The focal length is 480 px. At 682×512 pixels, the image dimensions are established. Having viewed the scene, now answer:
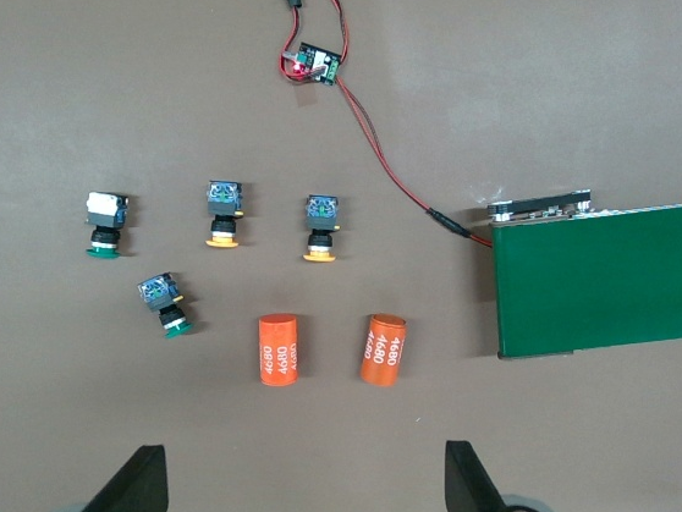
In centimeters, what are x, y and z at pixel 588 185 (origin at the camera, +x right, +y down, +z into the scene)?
(29.6, -8.5, 56.9)

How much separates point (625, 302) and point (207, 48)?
0.555m

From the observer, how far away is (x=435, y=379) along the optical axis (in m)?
0.612

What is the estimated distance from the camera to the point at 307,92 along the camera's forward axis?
1.850ft

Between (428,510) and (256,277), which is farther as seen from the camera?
(428,510)

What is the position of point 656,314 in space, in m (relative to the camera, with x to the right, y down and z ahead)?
(0.348, 0.065, 0.517)

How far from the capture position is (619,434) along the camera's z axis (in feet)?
2.014

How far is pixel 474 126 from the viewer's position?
563 mm

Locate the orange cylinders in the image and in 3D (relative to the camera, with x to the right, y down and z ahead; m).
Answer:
(278, 350), at (-0.076, 0.114, 0.567)

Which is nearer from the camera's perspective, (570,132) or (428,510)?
(570,132)

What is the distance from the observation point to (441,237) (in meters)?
0.585

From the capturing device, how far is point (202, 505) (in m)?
0.648

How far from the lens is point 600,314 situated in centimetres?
51.9

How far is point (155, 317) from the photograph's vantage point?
612 millimetres

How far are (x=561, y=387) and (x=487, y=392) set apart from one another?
0.316 ft

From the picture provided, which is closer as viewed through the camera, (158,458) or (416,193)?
(158,458)

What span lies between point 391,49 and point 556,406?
0.493m

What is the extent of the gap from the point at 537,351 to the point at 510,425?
14.8cm
